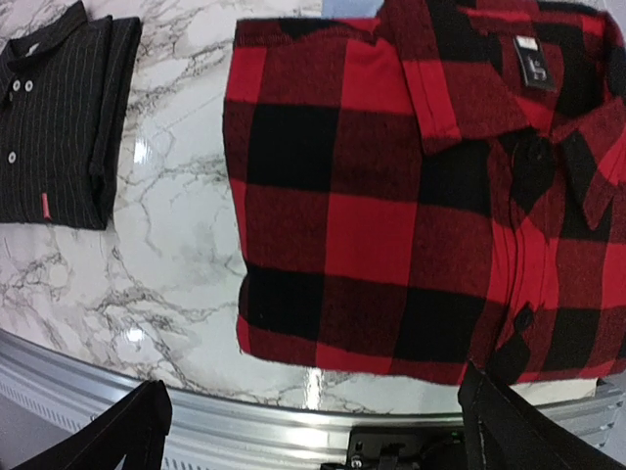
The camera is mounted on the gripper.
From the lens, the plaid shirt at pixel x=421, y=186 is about 5.4 in away.
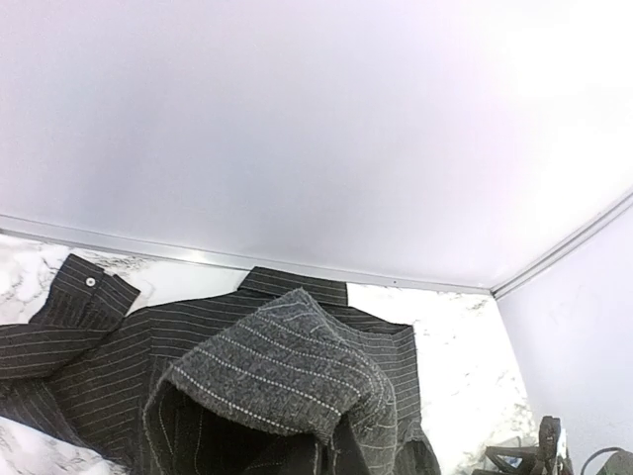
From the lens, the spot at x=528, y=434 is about 22.9 in away.
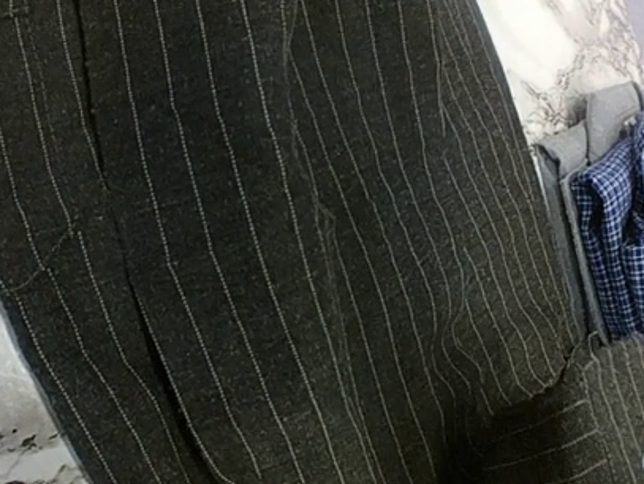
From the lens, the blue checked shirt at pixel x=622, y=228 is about 10.8 in away.
